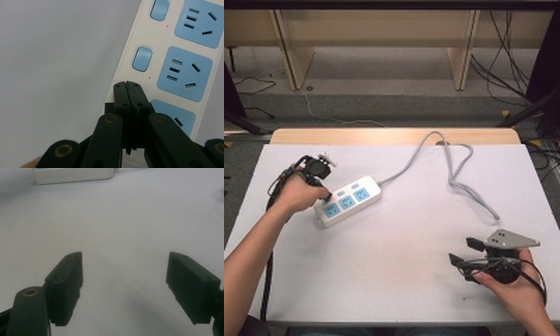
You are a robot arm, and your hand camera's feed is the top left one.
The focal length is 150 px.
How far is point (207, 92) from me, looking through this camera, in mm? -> about 110 mm
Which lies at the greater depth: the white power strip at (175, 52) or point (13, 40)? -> point (13, 40)
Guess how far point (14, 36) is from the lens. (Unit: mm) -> about 149 mm
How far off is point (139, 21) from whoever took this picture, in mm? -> about 116 mm
